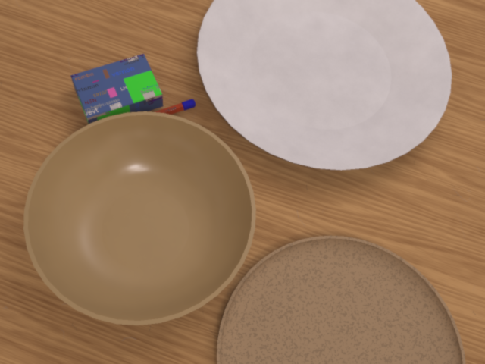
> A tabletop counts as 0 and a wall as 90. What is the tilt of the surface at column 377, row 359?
About 0°.
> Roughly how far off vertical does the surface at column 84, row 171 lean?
About 45°.
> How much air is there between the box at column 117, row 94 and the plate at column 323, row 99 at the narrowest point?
About 3.6 cm.
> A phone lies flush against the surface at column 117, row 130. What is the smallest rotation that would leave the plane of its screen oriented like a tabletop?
About 59°.
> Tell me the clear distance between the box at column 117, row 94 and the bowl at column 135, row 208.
About 2.7 cm.
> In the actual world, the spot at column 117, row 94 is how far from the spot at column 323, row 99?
About 18.0 cm.
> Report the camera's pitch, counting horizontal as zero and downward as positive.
About 65°.
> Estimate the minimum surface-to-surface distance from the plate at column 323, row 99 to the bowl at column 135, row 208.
About 3.0 cm.
